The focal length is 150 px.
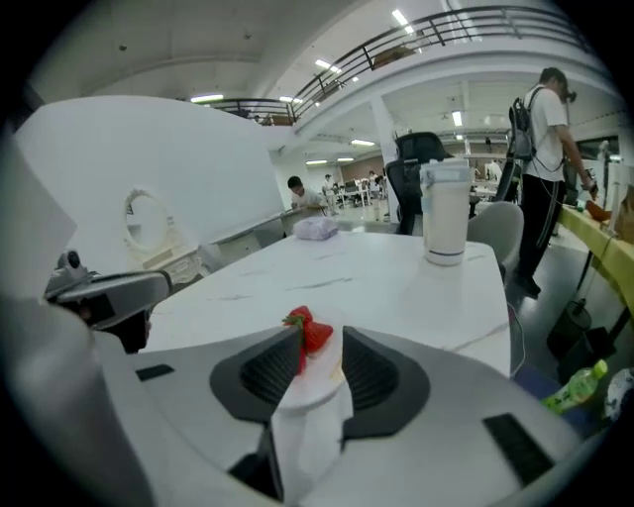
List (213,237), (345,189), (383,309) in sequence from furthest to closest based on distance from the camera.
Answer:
1. (345,189)
2. (213,237)
3. (383,309)

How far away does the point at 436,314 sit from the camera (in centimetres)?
16.4

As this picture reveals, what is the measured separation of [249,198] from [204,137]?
0.99 meters

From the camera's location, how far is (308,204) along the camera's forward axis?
1.93 m

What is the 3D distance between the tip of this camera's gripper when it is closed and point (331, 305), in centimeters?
13.6

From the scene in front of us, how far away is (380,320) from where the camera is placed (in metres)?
0.18

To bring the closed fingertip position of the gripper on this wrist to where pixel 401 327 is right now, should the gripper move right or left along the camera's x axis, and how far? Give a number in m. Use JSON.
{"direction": "right", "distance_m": 0.110}

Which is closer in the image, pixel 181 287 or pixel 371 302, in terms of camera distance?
pixel 371 302

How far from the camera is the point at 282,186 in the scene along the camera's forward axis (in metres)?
4.78

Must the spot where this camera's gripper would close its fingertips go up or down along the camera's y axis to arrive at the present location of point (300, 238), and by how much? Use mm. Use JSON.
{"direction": "up", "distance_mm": 115}

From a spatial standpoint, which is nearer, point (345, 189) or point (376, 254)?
point (376, 254)

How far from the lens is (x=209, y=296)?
343 millimetres

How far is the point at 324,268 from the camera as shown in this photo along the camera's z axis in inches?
13.86

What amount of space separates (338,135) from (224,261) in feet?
15.86

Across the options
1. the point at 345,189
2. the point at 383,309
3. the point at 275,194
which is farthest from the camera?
the point at 345,189

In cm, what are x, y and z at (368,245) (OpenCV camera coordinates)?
(13.7, -2.4, 42.1)

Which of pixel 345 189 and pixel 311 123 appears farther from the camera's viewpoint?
pixel 345 189

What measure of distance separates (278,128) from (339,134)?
183.2 cm

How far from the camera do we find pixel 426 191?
0.714 ft

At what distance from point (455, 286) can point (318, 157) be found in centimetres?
635.7

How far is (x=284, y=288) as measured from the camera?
31.0cm

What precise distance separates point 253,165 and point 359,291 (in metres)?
2.19

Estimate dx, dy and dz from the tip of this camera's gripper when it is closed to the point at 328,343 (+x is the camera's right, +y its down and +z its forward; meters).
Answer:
(0.017, 0.061, 0.067)

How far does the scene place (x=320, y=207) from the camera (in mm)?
1978

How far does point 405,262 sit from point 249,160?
86.82 inches

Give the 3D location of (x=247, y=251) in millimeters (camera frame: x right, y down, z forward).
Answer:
(-731, -23, 1407)

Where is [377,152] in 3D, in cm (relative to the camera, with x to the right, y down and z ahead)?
(222.1, -392.9, 495.9)
